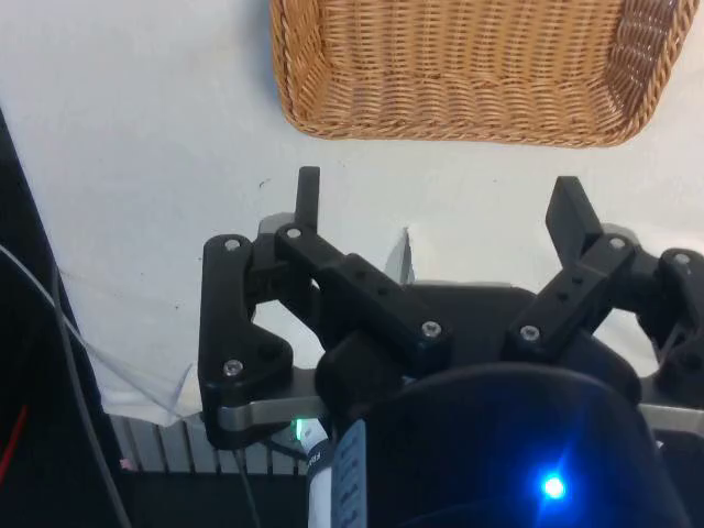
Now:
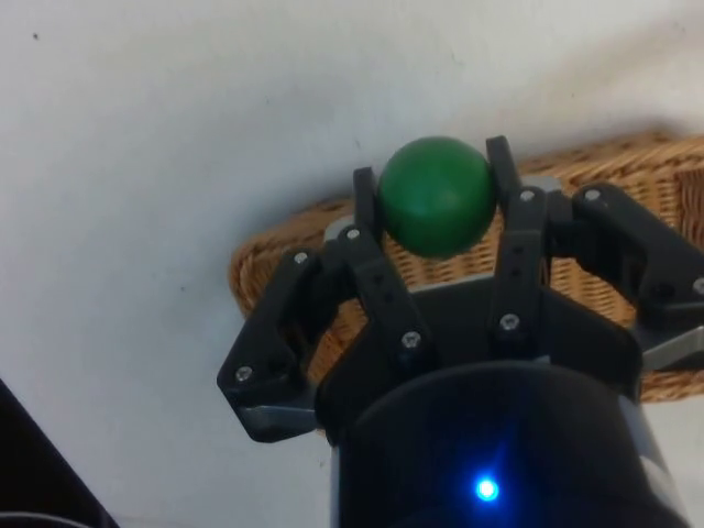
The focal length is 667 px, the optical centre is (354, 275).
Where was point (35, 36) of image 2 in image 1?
out of view
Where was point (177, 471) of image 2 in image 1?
[118, 164]
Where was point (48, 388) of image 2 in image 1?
[16, 35]
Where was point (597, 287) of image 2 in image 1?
[544, 43]
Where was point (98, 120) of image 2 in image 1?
out of view
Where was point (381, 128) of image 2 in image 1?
out of view
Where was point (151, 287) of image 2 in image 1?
out of view
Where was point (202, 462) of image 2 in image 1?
[147, 158]
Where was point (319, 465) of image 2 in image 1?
[256, 185]
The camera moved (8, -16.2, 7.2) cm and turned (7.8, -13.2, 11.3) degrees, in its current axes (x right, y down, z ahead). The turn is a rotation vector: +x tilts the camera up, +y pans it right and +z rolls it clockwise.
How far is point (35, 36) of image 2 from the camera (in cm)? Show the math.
Match in image 1: out of view, so can't triangulate
Depth ≈ 36.8 cm
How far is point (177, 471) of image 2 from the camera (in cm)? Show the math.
Match in image 1: (118, 164)
Lens distortion: small
Corrected for the turn = (118, 164) rotated by (-7.8, 13.2, -11.3) degrees = (274, 290)
Shift in y = 290 - 471 = -181 px
Pixels from centre = 290 - 275 = 15 px
Depth = (focal length · move down - pixels from centre · move ahead) / shift = (667 · (-16.2) - 15 · 7.2) / (-181) = (-10805.4 - 108) / (-181) = -10913.4 / (-181) = 60.3 cm
